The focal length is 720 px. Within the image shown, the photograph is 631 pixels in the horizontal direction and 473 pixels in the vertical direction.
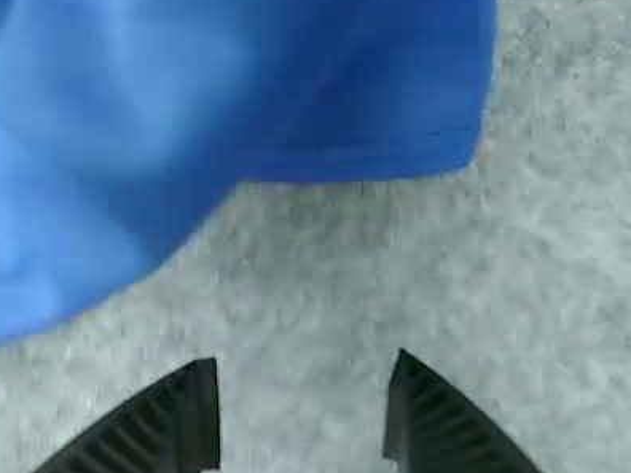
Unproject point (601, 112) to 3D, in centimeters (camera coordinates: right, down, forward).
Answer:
(8.4, -3.6, 22.1)

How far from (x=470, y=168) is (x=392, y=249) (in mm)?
34

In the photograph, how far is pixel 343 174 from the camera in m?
0.219

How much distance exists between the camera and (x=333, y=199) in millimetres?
222

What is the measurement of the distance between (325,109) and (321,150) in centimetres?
1.2

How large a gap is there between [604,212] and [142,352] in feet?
0.483

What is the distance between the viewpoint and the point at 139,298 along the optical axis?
0.223 metres

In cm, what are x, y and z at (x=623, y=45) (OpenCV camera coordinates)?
(8.9, -5.6, 22.0)

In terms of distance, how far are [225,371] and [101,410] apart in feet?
0.140

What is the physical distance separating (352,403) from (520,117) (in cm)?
10.1

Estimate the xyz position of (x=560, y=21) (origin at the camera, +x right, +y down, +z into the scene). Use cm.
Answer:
(7.1, -6.3, 22.0)

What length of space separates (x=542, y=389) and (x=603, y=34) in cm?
10.7

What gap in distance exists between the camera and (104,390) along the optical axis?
0.225 metres

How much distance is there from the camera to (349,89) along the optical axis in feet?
0.695

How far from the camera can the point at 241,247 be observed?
0.222 m

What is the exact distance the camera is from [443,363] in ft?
0.737

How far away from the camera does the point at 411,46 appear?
0.685 ft

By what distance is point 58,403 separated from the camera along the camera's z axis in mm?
226
